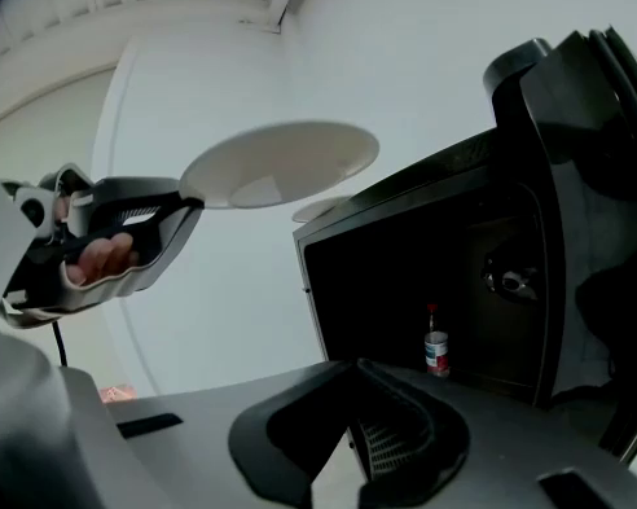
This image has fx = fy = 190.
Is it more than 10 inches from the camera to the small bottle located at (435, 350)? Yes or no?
yes
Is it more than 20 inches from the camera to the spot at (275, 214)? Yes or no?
yes
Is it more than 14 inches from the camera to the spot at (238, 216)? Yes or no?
yes
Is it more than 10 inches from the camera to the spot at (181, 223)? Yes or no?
no
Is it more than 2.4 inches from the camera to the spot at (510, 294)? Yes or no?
yes
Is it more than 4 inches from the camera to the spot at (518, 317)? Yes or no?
yes
